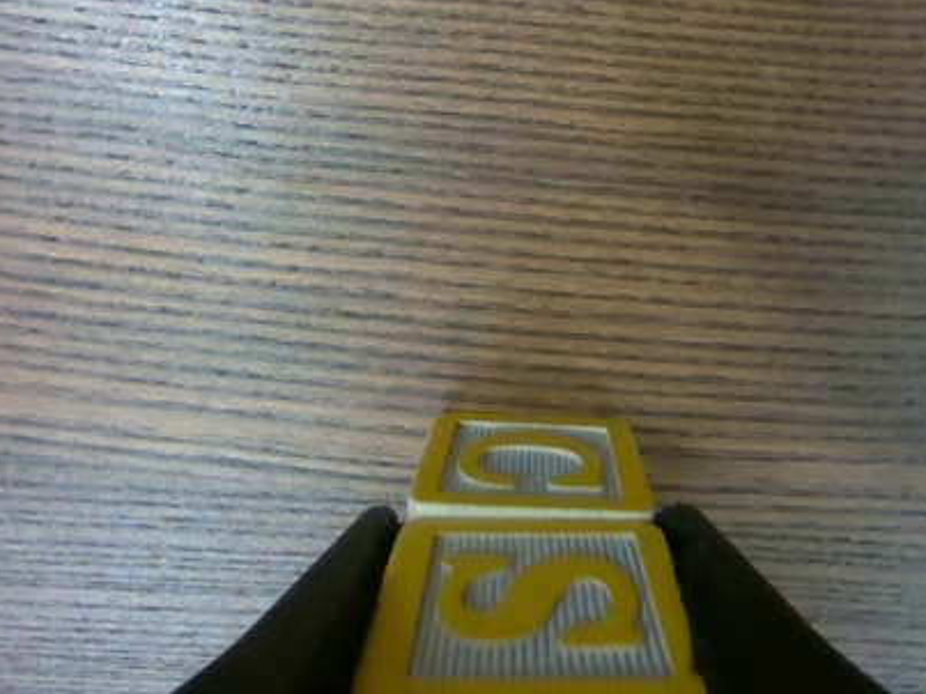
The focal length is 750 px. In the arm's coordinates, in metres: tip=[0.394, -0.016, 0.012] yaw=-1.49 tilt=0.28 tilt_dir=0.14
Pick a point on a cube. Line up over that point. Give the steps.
Cube: at (511, 467)
Where the gripper would land: (532, 469)
Gap right in the image ≈ -0.002 m
Gap up in the image ≈ 0.010 m
Image right, in the arm's axes = (cos(yaw), sin(yaw)) = (cos(-1.49), sin(-1.49)) = (0.081, -0.997)
Image up, in the arm's axes = (-sin(yaw), cos(yaw)) = (0.997, 0.081)
Move = gap right × image right + gap up × image up = -0.002 × (0.081, -0.997) + 0.010 × (0.997, 0.081) = (0.010, 0.003) m
New position = tip + move = (0.394, -0.016) + (0.010, 0.003) = (0.404, -0.013) m
Distance to move = √(0.010² + 0.003²) = 0.010 m
Lined up before the move (within 0.02 m)? 0.010 < 0.02, so yes
